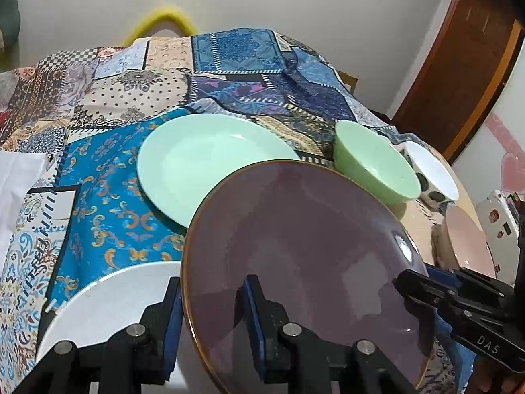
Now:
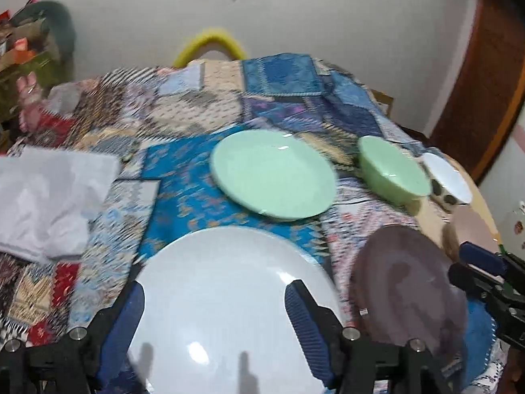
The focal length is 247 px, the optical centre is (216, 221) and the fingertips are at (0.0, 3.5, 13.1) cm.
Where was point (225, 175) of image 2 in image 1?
[156, 180]
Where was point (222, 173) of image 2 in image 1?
[152, 177]
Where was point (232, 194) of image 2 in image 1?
[165, 207]
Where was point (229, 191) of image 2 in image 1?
[160, 203]
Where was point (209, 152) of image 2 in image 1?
[138, 147]
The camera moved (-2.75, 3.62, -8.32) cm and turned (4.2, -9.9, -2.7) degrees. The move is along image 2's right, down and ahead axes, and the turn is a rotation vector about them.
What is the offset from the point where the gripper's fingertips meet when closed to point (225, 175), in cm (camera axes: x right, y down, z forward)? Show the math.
In image 1: (156, 180)
Lens distortion: too large to triangulate
Depth by eye ≈ 32.0 cm
Right of the camera = (x - centre x) · depth / focal length = (225 - 216) · 32.0 / 247 = 1.2 cm
Down from the camera = (y - centre y) · depth / focal length = (175 - 221) · 32.0 / 247 = -6.0 cm
Offset = (right, down, depth) - fingertips = (1.2, -6.0, 32.0) - (0.0, 3.5, 13.1) = (1.2, -9.5, 18.9) cm
Between the fingers? no
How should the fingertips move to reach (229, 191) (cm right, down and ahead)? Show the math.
In image 1: (160, 203)
Lens distortion: small
Corrected for the turn = (160, 203) rotated by (-4.2, 9.9, 2.7) degrees = (204, 220)
Parallax in y = 220 - 191 = 29 px
Pixels from centre = 220 - 221 = -1 px
Depth = (focal length · move down - pixels from centre · move ahead) / parallax = (247 · 3.62 - (-1) · (-8.32)) / 29 = (894.14 - 8.32) / 29 = 885.82 / 29 = 30.5 cm
Right of the camera = (x - centre x) · depth / focal length = (229 - 216) · 30.5 / 247 = 1.6 cm
Down from the camera = (y - centre y) · depth / focal length = (191 - 221) · 30.5 / 247 = -3.7 cm
Offset = (right, down, depth) - fingertips = (1.6, -3.7, 30.5) - (0.0, 3.5, 13.1) = (1.6, -7.2, 17.4) cm
Between the fingers? no
